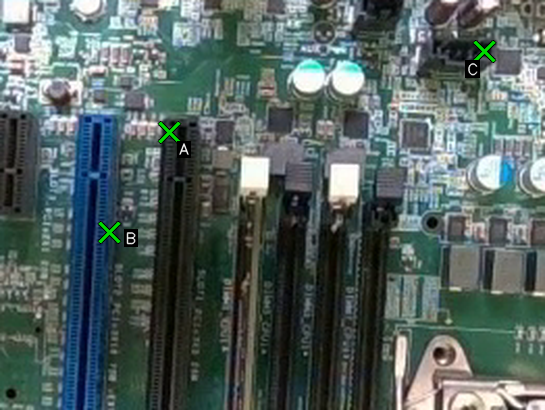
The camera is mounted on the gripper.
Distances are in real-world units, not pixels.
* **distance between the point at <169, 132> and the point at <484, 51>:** 8 centimetres.
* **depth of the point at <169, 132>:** 20 centimetres.
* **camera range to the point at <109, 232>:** 20 centimetres.
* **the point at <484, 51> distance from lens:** 21 centimetres.
